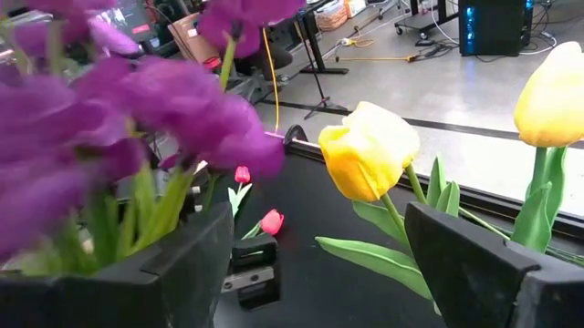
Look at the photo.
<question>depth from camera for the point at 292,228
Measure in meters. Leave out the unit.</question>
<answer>0.56</answer>
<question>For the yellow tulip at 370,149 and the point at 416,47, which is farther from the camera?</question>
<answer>point at 416,47</answer>
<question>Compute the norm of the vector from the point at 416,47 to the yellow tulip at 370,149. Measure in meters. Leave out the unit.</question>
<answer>3.56</answer>
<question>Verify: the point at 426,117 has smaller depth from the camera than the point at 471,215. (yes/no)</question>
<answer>no</answer>
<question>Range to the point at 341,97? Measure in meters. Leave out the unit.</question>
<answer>2.89</answer>
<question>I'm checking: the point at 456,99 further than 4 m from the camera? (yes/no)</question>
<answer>no</answer>
